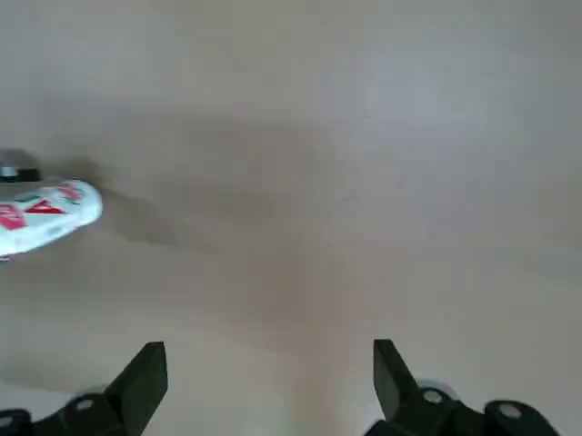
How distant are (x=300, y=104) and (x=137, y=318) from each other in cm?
42.1

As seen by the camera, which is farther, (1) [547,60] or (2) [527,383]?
(2) [527,383]

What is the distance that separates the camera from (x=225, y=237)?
516 millimetres

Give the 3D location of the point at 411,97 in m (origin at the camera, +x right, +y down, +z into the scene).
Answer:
(0.149, -0.153, 0.440)

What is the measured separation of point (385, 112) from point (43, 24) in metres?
0.453

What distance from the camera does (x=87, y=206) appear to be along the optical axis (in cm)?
47.0

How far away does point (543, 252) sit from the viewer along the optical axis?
484 millimetres

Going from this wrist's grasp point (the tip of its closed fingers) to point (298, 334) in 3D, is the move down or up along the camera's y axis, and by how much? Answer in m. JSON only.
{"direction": "down", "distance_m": 0.127}

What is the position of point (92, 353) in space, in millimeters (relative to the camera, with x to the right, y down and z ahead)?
(-343, 231, 599)

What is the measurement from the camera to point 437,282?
0.509 metres

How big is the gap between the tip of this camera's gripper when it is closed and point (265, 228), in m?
0.355

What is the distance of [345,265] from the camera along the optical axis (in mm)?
513

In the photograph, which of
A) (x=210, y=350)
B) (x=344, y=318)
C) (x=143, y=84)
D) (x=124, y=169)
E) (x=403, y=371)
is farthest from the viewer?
(x=210, y=350)

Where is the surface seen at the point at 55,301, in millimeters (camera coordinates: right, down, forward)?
(-390, 134, 574)

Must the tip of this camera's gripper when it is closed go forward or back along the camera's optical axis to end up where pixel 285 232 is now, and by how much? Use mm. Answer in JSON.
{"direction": "forward", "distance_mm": 350}

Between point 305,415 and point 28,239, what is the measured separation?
49.3 centimetres

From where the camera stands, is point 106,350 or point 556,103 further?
point 106,350

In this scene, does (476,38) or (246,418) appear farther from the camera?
(246,418)

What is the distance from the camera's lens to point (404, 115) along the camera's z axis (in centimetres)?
44.7

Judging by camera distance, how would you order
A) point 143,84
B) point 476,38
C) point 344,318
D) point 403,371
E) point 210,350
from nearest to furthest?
point 403,371 < point 476,38 < point 143,84 < point 344,318 < point 210,350

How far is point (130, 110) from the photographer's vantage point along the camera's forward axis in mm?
473

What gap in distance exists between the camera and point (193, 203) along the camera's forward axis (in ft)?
1.654

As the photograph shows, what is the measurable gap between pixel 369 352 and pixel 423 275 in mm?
153

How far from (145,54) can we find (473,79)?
413mm

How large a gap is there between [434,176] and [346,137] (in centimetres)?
12.8

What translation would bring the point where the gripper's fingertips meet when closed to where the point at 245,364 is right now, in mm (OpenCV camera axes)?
(-70, 185, 423)

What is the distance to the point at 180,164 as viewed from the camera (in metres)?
0.489
